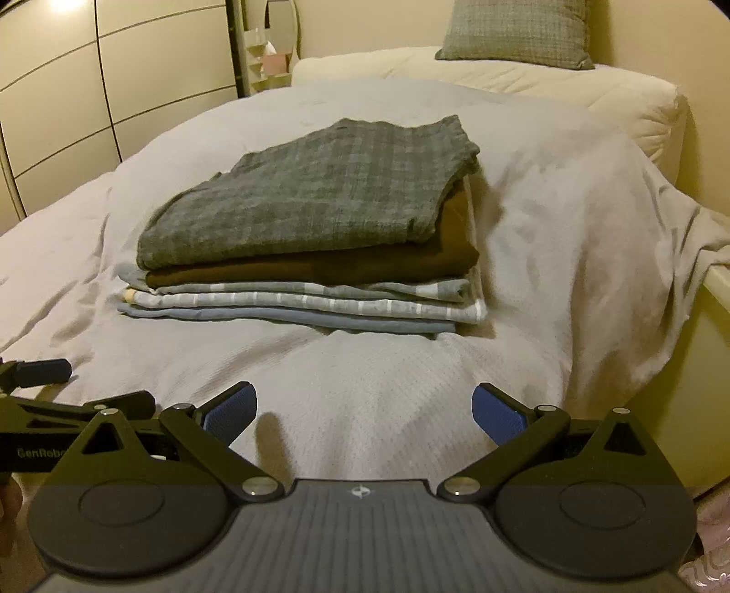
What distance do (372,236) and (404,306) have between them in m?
0.04

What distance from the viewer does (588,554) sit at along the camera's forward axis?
0.110 feet

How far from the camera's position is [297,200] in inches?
8.57

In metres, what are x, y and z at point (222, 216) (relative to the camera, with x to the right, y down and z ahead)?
(-0.103, -0.067, 0.217)

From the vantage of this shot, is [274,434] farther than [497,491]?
Yes

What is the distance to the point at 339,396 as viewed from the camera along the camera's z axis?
6.54 inches

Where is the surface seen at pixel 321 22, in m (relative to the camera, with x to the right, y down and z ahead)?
(-0.198, -1.241, 1.049)

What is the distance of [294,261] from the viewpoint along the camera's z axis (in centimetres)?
20.8

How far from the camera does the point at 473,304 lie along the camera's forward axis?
0.641ft

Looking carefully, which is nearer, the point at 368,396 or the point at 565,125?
the point at 368,396

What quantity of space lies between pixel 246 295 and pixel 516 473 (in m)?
0.20

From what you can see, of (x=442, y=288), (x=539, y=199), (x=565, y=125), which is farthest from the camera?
(x=565, y=125)

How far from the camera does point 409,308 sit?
0.20m

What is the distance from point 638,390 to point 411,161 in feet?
1.13

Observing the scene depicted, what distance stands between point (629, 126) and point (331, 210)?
62.3 cm

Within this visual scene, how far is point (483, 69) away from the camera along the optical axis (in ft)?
1.99

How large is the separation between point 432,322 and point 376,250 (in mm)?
54

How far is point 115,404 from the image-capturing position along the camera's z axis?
0.369ft

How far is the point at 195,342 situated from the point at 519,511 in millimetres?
218

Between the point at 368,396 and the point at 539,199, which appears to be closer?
the point at 368,396

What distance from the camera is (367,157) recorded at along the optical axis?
9.90 inches

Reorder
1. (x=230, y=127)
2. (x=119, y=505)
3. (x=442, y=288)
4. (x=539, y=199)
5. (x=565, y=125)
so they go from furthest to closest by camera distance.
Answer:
(x=230, y=127) > (x=565, y=125) > (x=539, y=199) > (x=442, y=288) > (x=119, y=505)

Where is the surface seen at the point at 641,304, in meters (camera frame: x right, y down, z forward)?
(0.269, -0.007, 0.253)
